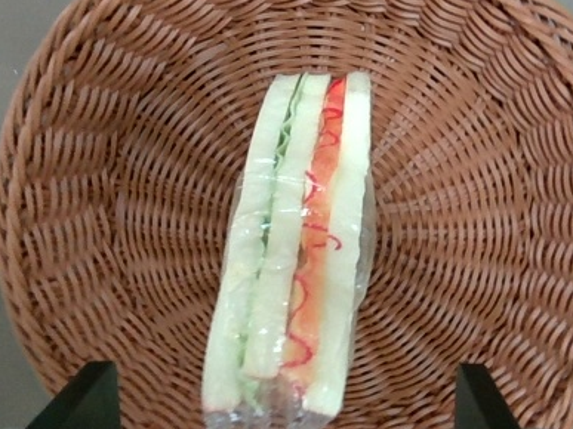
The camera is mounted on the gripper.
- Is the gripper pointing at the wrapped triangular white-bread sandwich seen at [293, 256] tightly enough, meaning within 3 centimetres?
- yes
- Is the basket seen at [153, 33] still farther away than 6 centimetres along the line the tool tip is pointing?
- yes
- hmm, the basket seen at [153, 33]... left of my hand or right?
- From what I can see, left.
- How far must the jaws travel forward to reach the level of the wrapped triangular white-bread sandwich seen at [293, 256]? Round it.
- I'd say 0.05 metres.
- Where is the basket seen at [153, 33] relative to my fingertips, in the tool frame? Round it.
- The gripper should go 0.07 metres left, 0.11 metres up and 0.12 metres forward.
